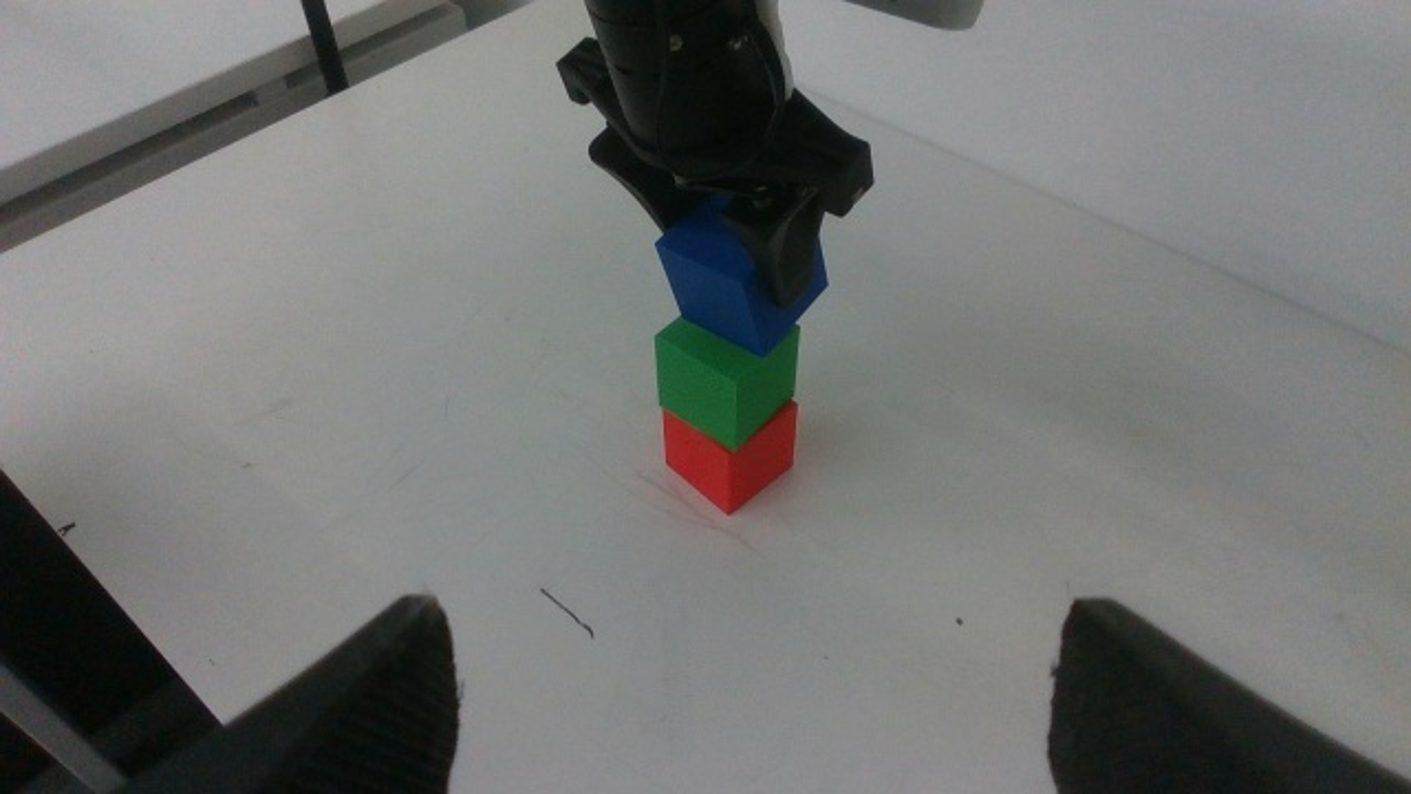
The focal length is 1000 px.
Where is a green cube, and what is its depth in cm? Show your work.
Pixel: (722, 387)
Opposite edges: (657, 381), (794, 390)
Size in pixels = √((794 - 657)² + (390 - 381)²) = 137 px
Actual size ≈ 6.7 cm
Distance = focal length · actual size / size in pixels = 1000 · 6.7 / 137 = 48.9 cm
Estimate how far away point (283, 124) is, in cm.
75.8
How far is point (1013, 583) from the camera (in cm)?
50.0
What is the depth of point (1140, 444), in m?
0.56
